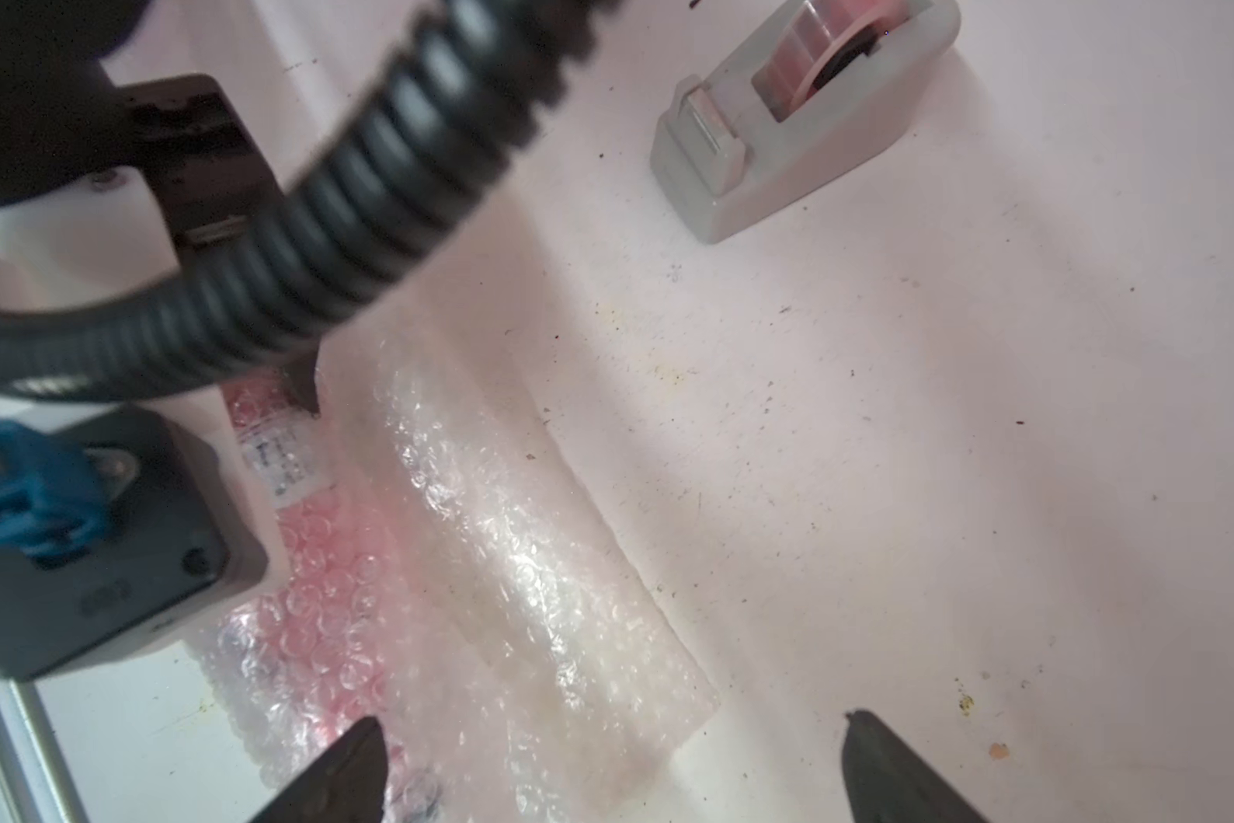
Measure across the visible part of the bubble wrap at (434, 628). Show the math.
True span ≈ 16.5 cm
Edges: (248, 750), (601, 520)
Apparent span = √((601 - 248)² + (750 - 520)²) = 421 px
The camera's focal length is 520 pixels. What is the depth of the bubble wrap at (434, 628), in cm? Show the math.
Distance from the camera = focal length × true span / apparent span = 520 × 16.5 / 421 = 20.4 cm
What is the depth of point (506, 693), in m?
0.212
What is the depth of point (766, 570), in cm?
21.9
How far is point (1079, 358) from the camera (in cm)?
23.2
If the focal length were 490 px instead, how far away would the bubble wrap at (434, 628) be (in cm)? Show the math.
Distance from the camera = focal length × true span / apparent span = 490 × 16.5 / 421 = 19.2 cm
